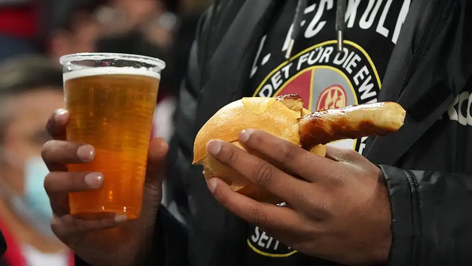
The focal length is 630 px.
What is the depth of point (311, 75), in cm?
68.2
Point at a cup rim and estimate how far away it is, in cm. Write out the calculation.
Location: (111, 56)
Endpoints: (61, 56), (164, 62)
Size in pixels = √((164 - 61)² + (62 - 56)²) = 103 px
Actual size ≈ 9.5 cm
Distance = focal length × actual size / size in pixels = 630 × 9.5 / 103 = 58.1 cm
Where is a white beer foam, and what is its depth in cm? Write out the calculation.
Location: (110, 72)
Endpoints: (63, 73), (160, 73)
Size in pixels = 160 - 63 = 97 px
Actual size ≈ 8.7 cm
Distance = focal length × actual size / size in pixels = 630 × 8.7 / 97 = 56.5 cm
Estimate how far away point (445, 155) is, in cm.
58.1
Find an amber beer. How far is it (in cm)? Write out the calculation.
Location: (112, 133)
Endpoints: (112, 67), (112, 211)
Size in pixels = 211 - 67 = 144 px
Actual size ≈ 13.1 cm
Distance = focal length × actual size / size in pixels = 630 × 13.1 / 144 = 57.3 cm
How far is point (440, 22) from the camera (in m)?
0.596
